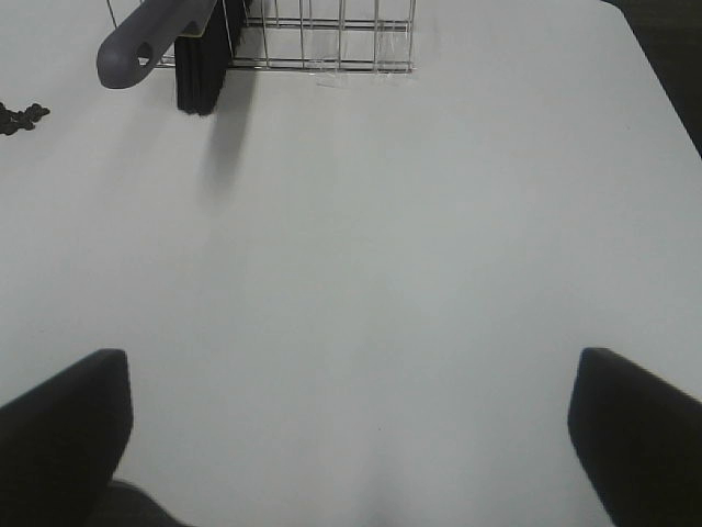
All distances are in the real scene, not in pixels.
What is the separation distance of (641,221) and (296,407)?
31.7 centimetres

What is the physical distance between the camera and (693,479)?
8.3 cm

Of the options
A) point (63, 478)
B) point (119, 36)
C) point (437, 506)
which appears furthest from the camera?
point (119, 36)

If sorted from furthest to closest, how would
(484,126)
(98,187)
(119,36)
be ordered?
(484,126), (98,187), (119,36)

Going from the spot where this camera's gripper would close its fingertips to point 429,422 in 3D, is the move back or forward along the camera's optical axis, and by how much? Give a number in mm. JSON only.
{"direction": "forward", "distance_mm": 227}

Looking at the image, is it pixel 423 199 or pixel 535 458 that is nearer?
pixel 535 458

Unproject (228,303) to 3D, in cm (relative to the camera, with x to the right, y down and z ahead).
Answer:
(-8.8, 4.3, 39.6)

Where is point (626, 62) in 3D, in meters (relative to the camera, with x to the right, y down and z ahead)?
(0.294, -0.195, 0.592)

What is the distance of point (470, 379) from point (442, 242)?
0.12 metres

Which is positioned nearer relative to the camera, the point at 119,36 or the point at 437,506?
the point at 437,506

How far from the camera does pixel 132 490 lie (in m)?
0.32

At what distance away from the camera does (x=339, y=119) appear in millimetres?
526

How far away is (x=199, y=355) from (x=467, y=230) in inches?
8.94

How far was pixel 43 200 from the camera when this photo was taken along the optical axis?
452 millimetres

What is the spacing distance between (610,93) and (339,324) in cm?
38.1

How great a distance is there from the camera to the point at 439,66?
58.1 cm

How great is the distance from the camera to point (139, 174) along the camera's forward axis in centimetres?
47.3

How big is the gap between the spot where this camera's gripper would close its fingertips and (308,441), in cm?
23.7

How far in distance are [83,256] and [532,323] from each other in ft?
1.10

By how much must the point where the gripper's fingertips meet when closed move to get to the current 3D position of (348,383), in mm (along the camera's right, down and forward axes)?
(-2, 60, 241)

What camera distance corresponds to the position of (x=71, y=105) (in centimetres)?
52.5

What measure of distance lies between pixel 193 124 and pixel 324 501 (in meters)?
0.35

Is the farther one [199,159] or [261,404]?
[199,159]

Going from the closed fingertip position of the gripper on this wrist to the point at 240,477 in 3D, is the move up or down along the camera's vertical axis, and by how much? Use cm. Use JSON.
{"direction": "down", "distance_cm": 10.5}

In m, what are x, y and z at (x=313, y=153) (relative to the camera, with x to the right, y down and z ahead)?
(-0.034, -0.083, 0.495)

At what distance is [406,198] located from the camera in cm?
46.4

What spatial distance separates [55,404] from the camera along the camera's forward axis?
0.09 m
